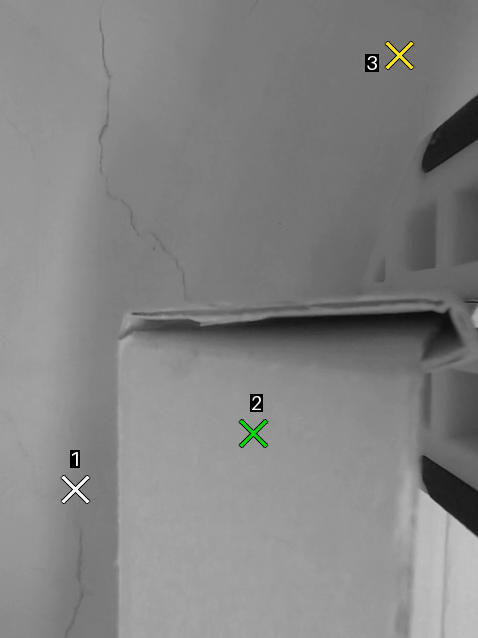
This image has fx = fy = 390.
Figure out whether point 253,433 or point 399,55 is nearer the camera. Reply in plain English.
That would be point 253,433.
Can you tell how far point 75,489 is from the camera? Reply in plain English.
It's 7.4 in away.
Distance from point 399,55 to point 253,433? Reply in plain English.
approx 5.8 in
